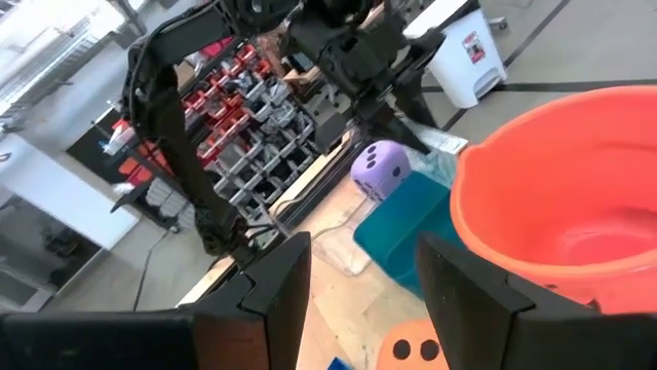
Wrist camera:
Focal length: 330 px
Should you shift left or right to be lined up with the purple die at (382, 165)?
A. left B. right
B
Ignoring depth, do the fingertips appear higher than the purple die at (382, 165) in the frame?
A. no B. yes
A
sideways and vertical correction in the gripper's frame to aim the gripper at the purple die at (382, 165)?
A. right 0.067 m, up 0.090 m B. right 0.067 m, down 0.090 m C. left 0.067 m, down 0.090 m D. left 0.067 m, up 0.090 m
B
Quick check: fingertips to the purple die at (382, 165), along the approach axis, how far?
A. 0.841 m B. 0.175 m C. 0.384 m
C
